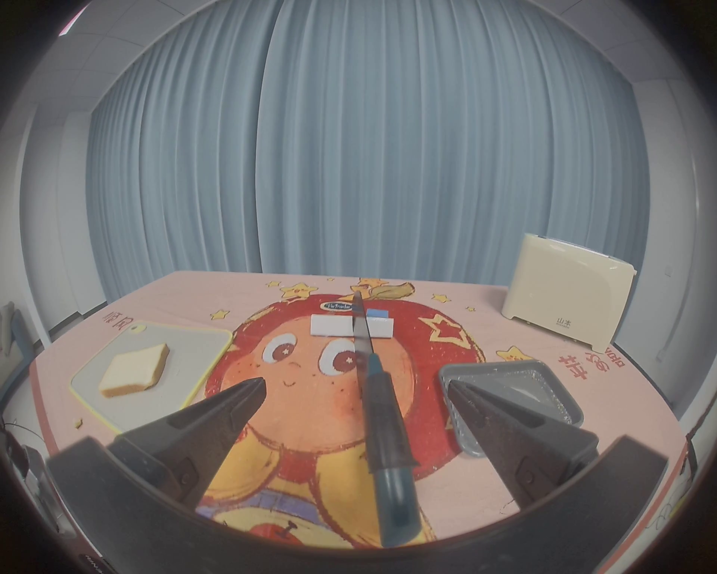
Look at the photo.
Work out how far the grey tray @ <498, 367> is from the camera's viewpoint.

19 centimetres

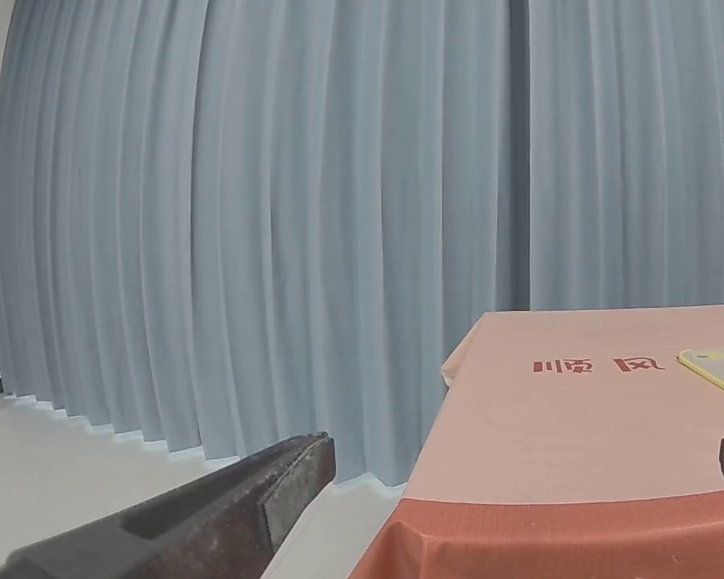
Work out how far the table @ <577, 523> is from the camera's viewpoint.

18 centimetres

